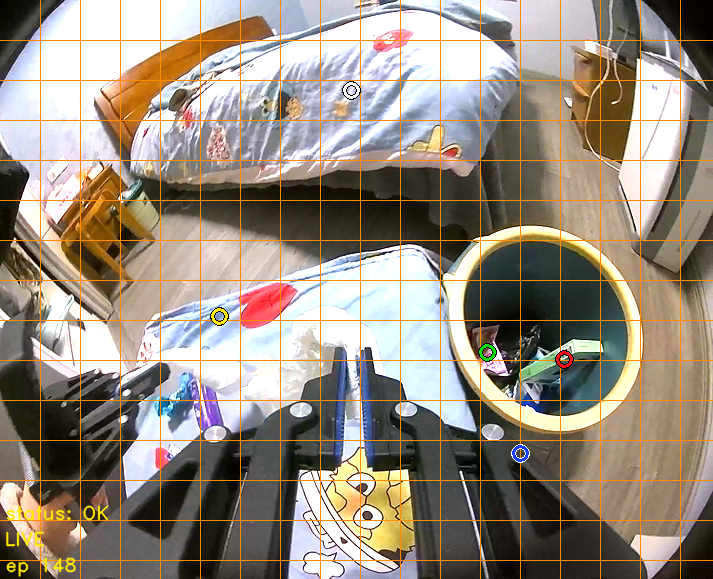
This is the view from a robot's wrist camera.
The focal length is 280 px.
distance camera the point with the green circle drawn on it 37.9 cm
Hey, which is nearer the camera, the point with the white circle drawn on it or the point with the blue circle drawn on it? the point with the blue circle drawn on it
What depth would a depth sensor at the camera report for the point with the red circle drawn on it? 26.8 cm
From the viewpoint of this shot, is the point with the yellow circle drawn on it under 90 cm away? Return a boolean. true
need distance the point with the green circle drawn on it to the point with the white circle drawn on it 50.7 cm
